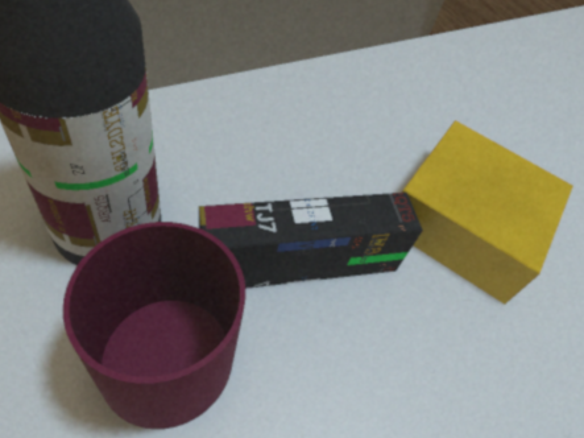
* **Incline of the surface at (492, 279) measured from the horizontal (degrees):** 90 deg
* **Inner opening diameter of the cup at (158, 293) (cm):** 6.6 cm
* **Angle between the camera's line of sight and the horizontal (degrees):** 54 deg
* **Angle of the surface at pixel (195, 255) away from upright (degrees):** 1 deg
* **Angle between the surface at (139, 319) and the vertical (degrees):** 89 deg
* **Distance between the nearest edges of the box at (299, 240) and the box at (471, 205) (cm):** 0.6 cm
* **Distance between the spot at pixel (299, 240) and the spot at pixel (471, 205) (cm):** 11.9 cm
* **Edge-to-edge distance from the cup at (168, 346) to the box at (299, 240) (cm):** 0.5 cm
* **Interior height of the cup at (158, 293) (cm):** 7.4 cm
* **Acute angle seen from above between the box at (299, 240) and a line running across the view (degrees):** 11 deg
